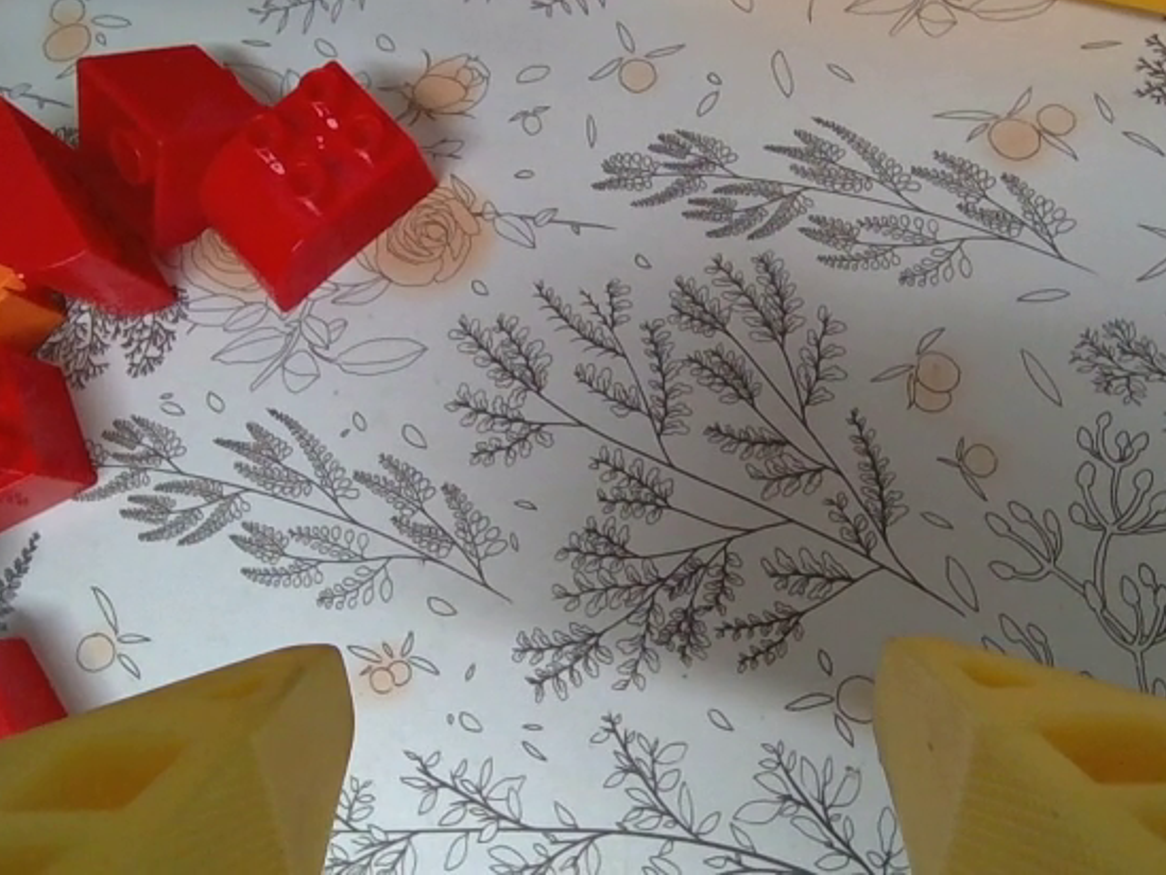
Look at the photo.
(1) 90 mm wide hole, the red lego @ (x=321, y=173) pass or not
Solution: Yes.
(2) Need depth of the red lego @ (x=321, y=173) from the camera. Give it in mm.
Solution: The depth is 177 mm.
